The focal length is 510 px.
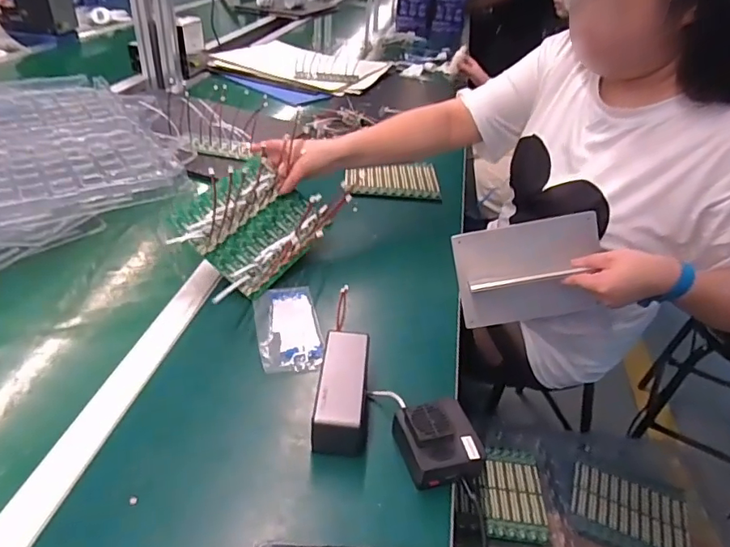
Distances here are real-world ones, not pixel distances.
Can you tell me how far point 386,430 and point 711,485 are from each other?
3.646ft

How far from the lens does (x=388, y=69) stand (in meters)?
1.553

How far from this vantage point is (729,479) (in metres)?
1.183

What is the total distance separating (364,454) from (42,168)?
0.644 metres

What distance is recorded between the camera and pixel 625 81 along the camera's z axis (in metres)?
0.687

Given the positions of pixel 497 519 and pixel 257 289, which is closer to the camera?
pixel 257 289

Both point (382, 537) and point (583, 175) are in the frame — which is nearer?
point (382, 537)

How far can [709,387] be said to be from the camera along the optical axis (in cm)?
139.5

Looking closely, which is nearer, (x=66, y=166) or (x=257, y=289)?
(x=257, y=289)

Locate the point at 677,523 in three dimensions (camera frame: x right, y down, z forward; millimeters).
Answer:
(527, 420, 857)

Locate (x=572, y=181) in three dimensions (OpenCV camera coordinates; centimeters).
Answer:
(30.4, -13.4, 74.5)

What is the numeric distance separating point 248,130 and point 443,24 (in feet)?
4.890

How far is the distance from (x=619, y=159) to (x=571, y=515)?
584mm

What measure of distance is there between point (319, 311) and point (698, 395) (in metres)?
1.273

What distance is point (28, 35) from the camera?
1.527m

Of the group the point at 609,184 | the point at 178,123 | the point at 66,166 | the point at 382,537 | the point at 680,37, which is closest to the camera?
the point at 382,537

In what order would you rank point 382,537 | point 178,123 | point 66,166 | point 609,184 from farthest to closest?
point 178,123, point 66,166, point 609,184, point 382,537

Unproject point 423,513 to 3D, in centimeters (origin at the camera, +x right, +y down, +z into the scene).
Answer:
(5.5, 22.4, 47.6)

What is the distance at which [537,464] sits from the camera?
919 millimetres

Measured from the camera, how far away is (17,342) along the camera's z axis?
0.755 m

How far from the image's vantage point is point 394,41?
1952 mm

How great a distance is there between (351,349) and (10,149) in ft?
2.183

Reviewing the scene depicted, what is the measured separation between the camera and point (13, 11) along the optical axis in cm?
153.4
